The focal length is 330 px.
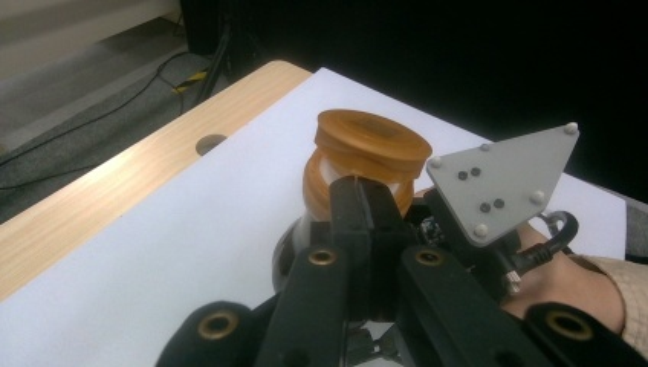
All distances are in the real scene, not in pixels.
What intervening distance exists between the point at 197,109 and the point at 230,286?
1.016 feet

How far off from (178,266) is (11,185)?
1.302 metres

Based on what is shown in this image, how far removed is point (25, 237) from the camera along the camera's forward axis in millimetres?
351

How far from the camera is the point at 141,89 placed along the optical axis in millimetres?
1601

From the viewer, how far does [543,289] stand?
0.189 meters

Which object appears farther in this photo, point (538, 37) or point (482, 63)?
point (482, 63)

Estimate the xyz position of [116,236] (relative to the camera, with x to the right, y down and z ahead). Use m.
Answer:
(-0.215, 0.054, 0.341)

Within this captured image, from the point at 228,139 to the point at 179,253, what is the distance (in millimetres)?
173

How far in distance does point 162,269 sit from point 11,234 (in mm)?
179

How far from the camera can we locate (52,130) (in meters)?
1.369

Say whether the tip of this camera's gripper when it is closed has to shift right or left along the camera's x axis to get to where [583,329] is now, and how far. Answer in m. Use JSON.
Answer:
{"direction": "right", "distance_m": 0.033}

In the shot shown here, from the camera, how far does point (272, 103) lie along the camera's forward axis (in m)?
0.550

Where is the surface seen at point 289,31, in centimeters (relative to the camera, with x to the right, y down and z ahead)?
(-13.6, -60.0, 130.1)

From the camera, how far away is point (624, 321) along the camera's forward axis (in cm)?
19.6

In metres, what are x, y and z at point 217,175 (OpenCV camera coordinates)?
(-0.131, -0.011, 0.409)

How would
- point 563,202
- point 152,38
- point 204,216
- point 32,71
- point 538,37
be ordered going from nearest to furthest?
point 204,216, point 563,202, point 538,37, point 32,71, point 152,38

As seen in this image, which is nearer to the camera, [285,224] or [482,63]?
[285,224]

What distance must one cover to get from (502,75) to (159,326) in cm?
109.7

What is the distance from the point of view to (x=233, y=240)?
35.4 centimetres

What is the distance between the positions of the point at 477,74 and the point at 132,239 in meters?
1.058

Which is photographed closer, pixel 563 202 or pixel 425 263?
pixel 425 263

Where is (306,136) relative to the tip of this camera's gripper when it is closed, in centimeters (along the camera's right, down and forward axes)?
(-3.5, -7.4, 36.0)

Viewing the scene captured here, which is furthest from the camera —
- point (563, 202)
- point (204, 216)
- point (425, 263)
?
point (563, 202)

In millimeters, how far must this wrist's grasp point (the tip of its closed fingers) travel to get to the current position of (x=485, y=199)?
78

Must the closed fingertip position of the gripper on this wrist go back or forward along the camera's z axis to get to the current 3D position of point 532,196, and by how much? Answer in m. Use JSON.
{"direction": "forward", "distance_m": 0.035}

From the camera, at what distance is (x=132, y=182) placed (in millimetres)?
412

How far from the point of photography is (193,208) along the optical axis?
374 millimetres
